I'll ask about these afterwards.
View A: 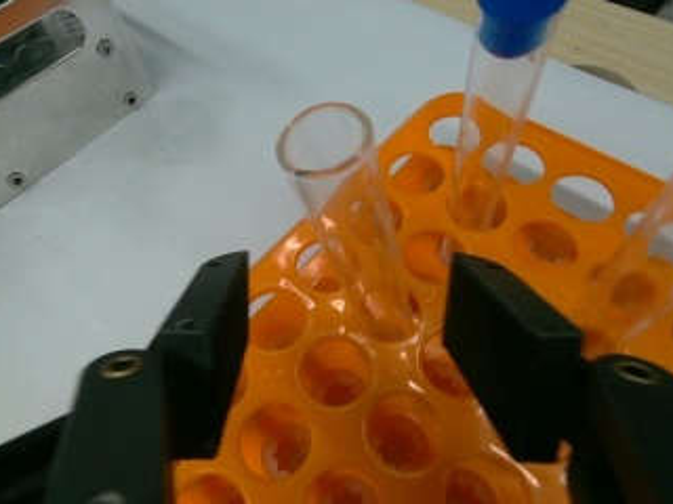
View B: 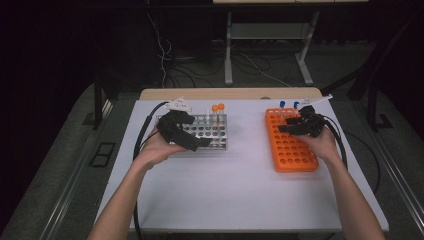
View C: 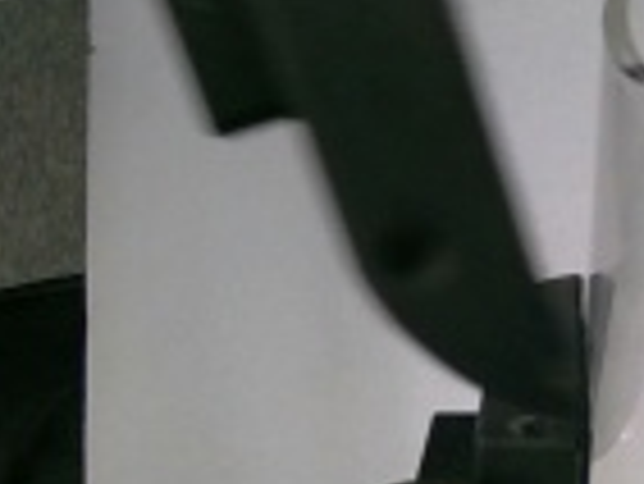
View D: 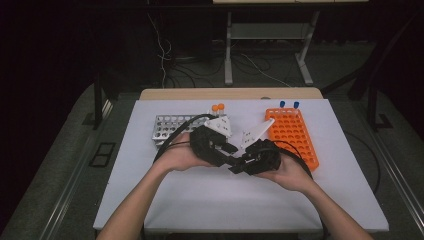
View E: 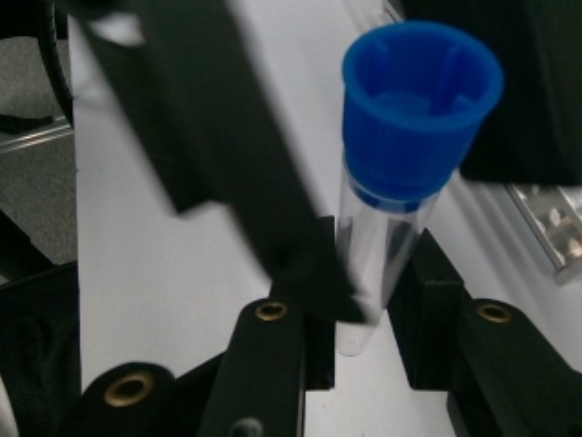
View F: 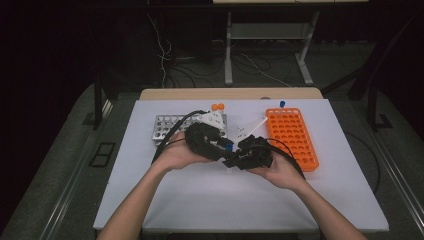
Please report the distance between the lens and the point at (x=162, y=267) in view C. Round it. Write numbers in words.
eleven inches
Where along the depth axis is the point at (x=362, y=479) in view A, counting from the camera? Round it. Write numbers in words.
four inches
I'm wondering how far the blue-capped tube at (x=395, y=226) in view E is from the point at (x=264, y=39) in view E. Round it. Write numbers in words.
twelve inches
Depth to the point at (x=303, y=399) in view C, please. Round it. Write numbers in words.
nine inches
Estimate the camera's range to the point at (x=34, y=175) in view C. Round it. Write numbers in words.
forty-six inches
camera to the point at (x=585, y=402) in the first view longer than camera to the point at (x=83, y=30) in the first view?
no
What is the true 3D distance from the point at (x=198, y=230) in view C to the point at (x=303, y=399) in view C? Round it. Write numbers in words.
two inches
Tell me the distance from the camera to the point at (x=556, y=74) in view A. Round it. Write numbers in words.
nine inches
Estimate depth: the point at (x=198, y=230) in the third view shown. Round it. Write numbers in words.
eleven inches
